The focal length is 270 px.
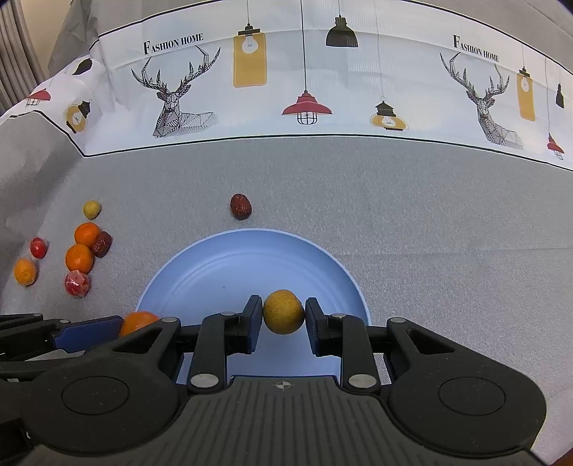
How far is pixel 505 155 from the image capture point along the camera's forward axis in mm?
350

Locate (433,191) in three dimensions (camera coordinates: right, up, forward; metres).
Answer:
(0.192, 0.062, 0.303)

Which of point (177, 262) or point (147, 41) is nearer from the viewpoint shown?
point (177, 262)

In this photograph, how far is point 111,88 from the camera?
420 millimetres

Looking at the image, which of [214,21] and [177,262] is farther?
[214,21]

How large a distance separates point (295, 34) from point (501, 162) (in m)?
0.42

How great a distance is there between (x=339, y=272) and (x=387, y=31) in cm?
44.8

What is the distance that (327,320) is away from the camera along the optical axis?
0.346 feet

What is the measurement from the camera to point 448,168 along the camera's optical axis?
328 mm

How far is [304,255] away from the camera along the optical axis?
241mm

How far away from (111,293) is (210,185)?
179 millimetres

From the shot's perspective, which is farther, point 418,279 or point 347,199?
point 347,199

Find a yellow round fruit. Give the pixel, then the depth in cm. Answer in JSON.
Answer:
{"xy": [283, 312], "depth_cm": 13.3}

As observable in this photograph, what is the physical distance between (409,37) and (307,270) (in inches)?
18.39

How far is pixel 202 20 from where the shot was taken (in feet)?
1.18

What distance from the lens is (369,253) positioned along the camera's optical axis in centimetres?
25.9

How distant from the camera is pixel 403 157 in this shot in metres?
0.34

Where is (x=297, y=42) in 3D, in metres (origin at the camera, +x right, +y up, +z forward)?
(0.023, 0.349, 0.378)
